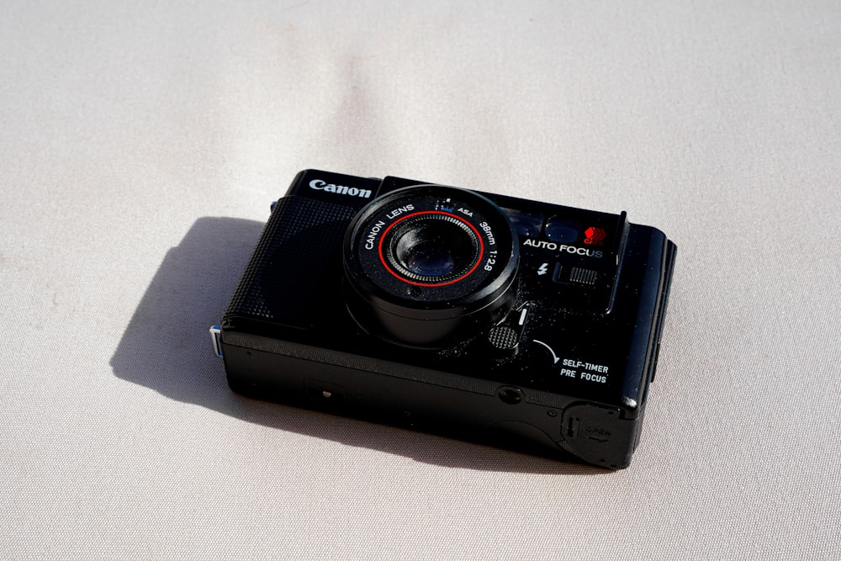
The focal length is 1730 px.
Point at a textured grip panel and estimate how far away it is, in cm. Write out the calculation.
Position in the image: (293, 262)
Opposite edges: (260, 318), (329, 203)
Size in the image = √((329 - 260)² + (318 - 203)²) = 134 px
Actual size ≈ 4.1 cm
Distance from the camera = focal length · actual size / size in the image = 1730 · 4.1 / 134 = 52.9 cm
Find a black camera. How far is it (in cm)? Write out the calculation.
Position in the image: (453, 314)
Opposite edges: (238, 288), (658, 341)
Size in the image = √((658 - 238)² + (341 - 288)²) = 423 px
Actual size ≈ 12.7 cm
Distance from the camera = focal length · actual size / size in the image = 1730 · 12.7 / 423 = 51.9 cm
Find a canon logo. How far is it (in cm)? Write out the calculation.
Position in the image: (339, 189)
Opposite edges: (309, 183), (370, 195)
Size in the image = √((370 - 309)² + (195 - 183)²) = 62 px
Actual size ≈ 2.0 cm
Distance from the camera = focal length · actual size / size in the image = 1730 · 2.0 / 62 = 55.8 cm
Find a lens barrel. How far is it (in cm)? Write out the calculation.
Position in the image: (429, 264)
Opposite edges: (346, 281), (518, 249)
Size in the image = √((518 - 346)² + (281 - 249)²) = 175 px
Actual size ≈ 5.2 cm
Distance from the camera = focal length · actual size / size in the image = 1730 · 5.2 / 175 = 51.4 cm
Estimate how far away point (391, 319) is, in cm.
50.2
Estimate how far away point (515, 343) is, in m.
0.505
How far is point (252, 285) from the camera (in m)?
0.525
